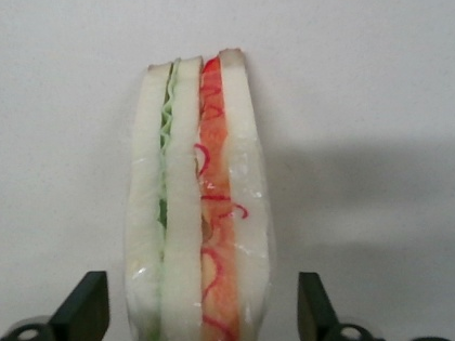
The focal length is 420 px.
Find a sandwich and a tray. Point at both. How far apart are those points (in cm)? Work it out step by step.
Sandwich: at (198, 211), depth ≈ 15.2 cm
Tray: at (408, 103), depth ≈ 20.4 cm
Difference in the image plane ≈ 10.7 cm
Depth difference = 20.4 − 15.2 = 5.2 cm
Distance = √(difference in the image plane² + depth difference²) = √(10.7² + 5.2²) = 11.9 cm
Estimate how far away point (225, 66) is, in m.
0.19
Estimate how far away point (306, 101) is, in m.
0.21
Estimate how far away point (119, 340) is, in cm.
23.0
